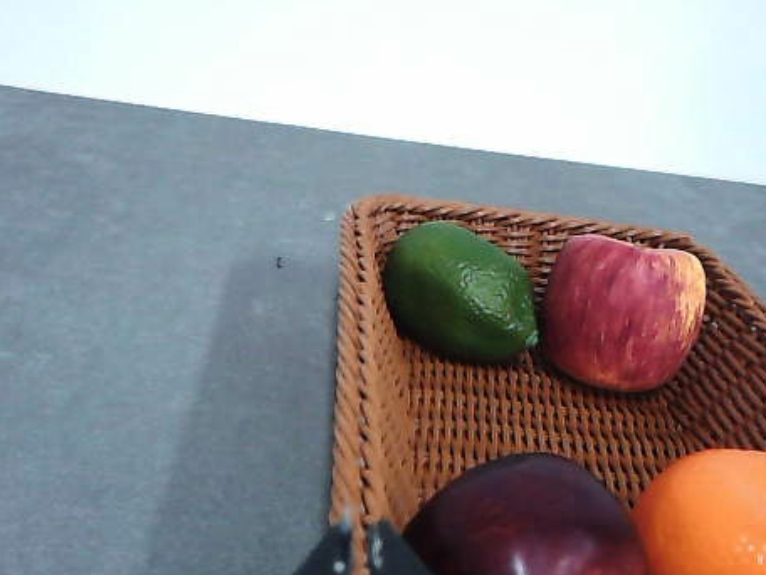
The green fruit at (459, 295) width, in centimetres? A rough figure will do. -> 6 centimetres
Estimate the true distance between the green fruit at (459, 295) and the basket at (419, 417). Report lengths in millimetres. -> 60 millimetres
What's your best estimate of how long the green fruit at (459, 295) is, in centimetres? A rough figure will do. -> 8 centimetres
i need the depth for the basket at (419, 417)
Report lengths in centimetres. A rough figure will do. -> 34 centimetres
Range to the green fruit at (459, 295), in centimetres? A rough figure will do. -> 35 centimetres
